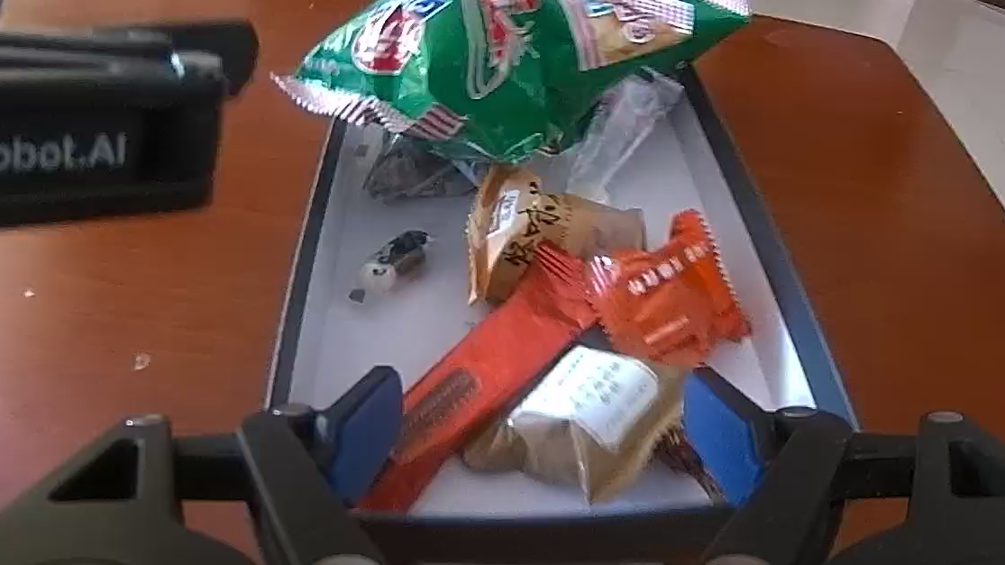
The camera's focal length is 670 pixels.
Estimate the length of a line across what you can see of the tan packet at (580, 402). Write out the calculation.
True span: about 4.6 cm
Edges: (558, 483), (596, 349)
Apparent span = sqrt((596 - 558)^2 + (483 - 349)^2) = 139 px
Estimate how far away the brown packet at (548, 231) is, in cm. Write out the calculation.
True span: about 7.3 cm
Edges: (467, 234), (643, 229)
Apparent span = sqrt((643 - 467)^2 + (234 - 229)^2) = 176 px
Distance = focal length * true span / apparent span = 670 * 7.3 / 176 = 27.8 cm
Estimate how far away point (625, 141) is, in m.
0.34
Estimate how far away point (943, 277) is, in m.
0.29
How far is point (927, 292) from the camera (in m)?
0.28
